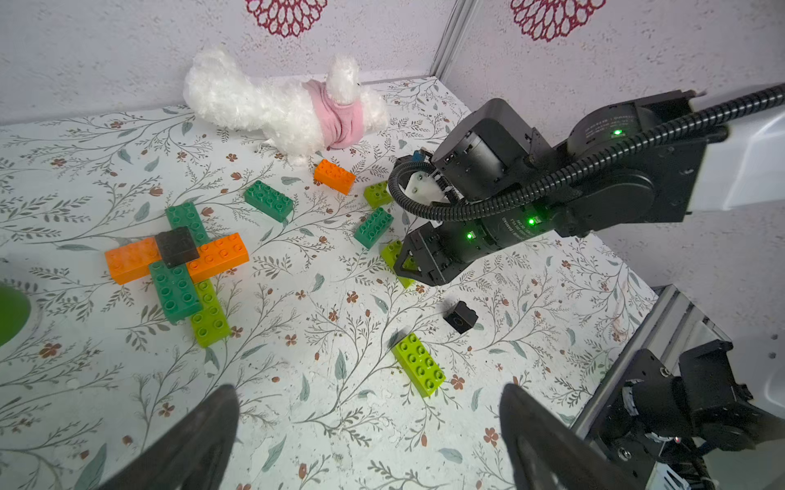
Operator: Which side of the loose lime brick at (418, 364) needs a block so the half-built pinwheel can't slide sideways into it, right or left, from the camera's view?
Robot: left
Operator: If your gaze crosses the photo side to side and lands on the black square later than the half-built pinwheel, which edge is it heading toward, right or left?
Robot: right
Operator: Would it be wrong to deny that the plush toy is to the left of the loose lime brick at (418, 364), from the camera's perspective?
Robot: yes
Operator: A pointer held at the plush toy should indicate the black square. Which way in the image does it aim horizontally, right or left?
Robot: right
